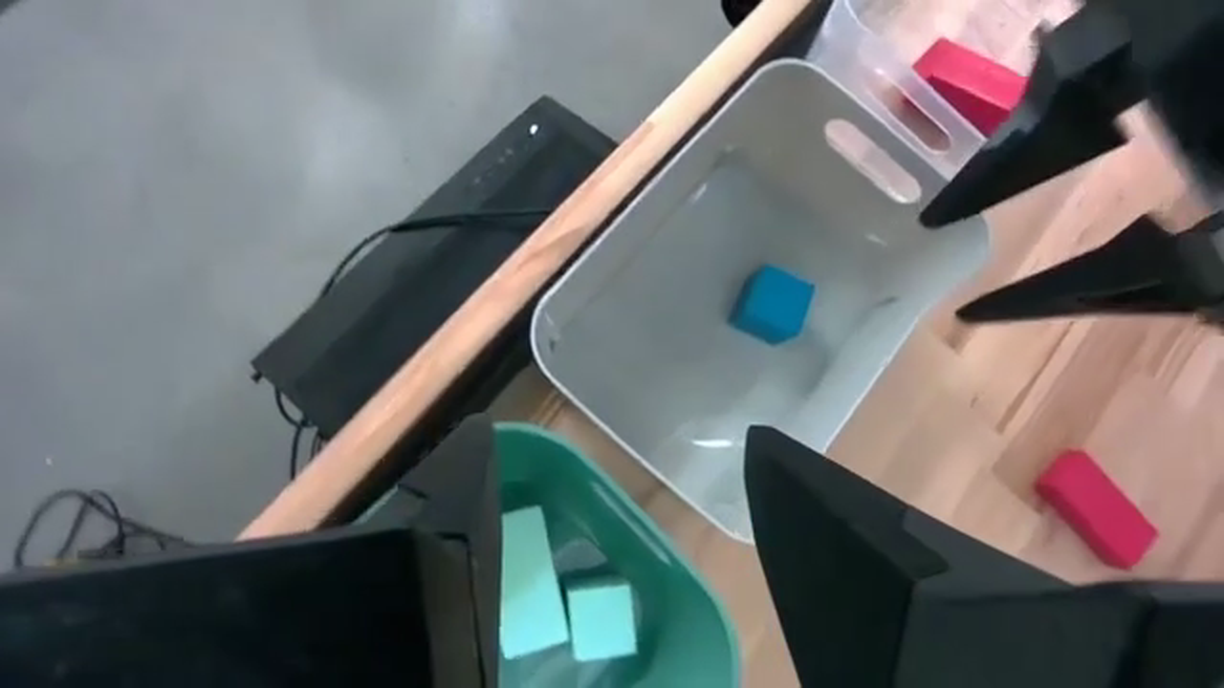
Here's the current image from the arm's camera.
Measuring in pixels up from the bottom edge of the photo, is the teal block at (532, 623) at a greater height than the blue cube at (775, 297)?
Answer:
No.
In this photo, which edge of the teal block at (532, 623) faces toward the blue cube at (775, 297): left or right?
Answer:
Right.
In a photo editor, should I drag the red block at (1077, 488) left or right to bring it horizontally closer to the teal block at (532, 623)?
Answer:
Left.
As the camera sees it, on which side, left or right, is the blue cube at (775, 297) free to be touched without a sideways swipe also catching the red block at (1077, 488)?
Answer:
Left.
